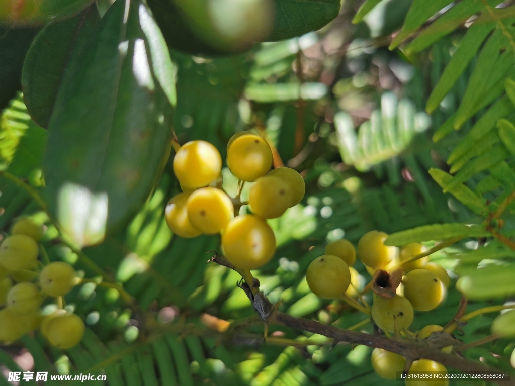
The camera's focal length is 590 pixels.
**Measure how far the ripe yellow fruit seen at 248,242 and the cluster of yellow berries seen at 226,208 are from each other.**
0.008 metres

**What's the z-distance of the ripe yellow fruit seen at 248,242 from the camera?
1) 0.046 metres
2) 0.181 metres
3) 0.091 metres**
3

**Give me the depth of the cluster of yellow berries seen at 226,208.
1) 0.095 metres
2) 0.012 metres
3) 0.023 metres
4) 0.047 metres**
1

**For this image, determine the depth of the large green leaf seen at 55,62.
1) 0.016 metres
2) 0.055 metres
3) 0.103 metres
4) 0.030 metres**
3

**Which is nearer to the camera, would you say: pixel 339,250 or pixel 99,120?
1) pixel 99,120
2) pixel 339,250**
1

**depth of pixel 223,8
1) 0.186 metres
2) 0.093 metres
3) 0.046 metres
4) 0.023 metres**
2

